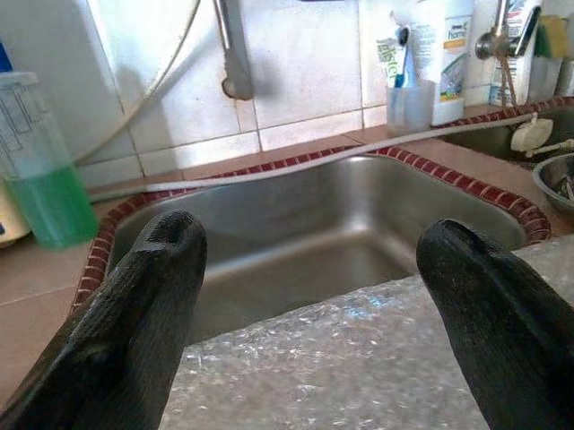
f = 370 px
1. At which pixel can you see a sink, and how far away, in cm?
(314, 233), 57.9 cm
2. So which is further, the spot at (279, 260) or the spot at (525, 348)?
the spot at (279, 260)
3. Depth to the spot at (355, 161), please.
approximately 53.7 cm
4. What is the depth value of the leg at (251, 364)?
The camera can't see the leg from here.
